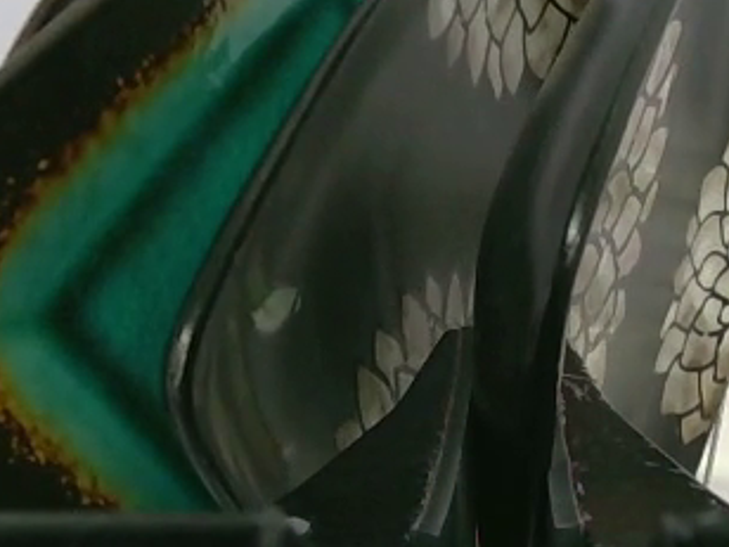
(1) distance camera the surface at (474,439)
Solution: Around 10.4 cm
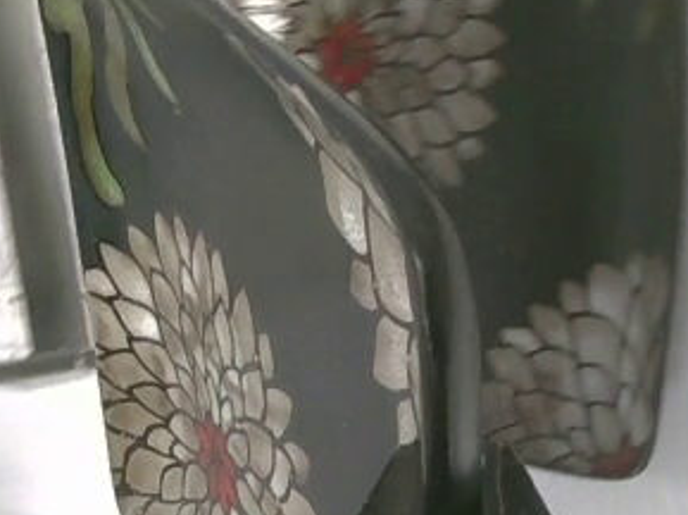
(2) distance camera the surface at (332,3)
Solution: Around 34.5 cm
